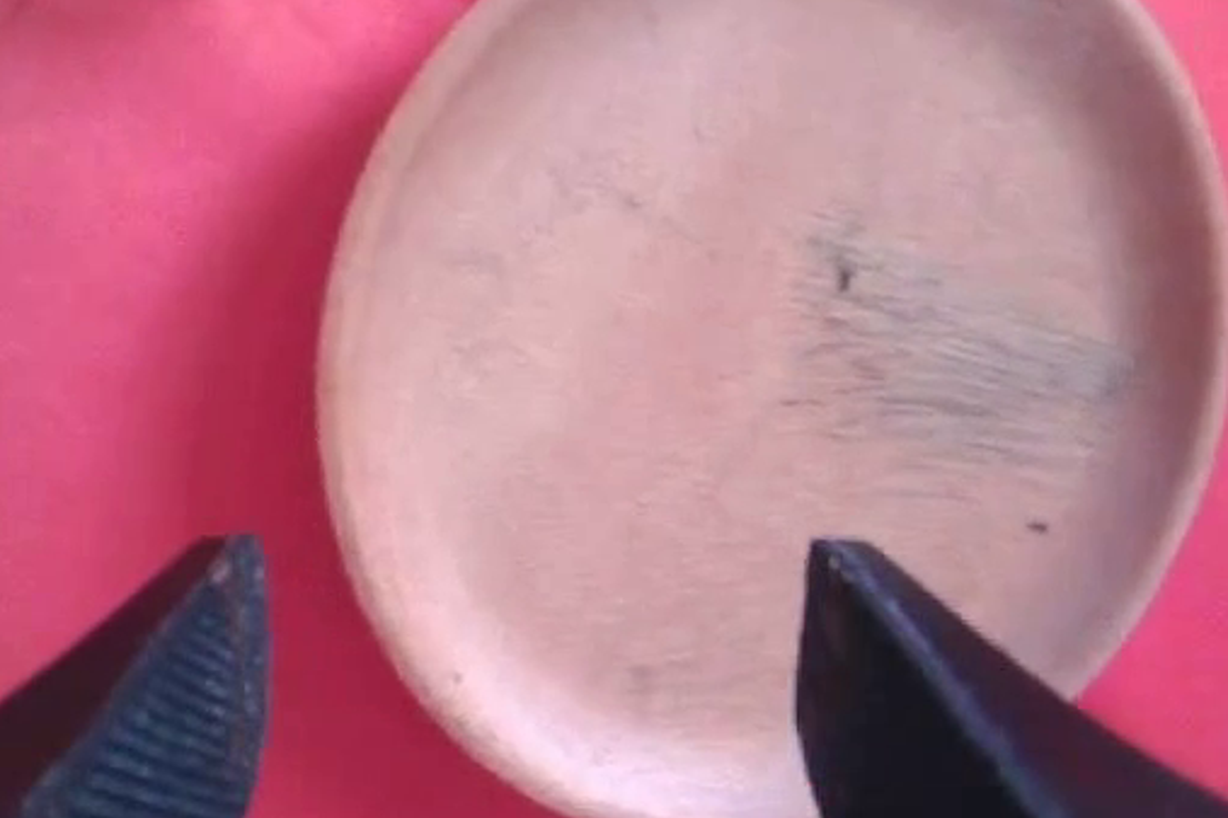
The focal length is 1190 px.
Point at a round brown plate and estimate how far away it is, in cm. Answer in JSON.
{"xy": [795, 214], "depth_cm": 18.4}
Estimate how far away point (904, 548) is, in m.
0.198
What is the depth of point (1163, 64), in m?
0.192
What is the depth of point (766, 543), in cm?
19.2
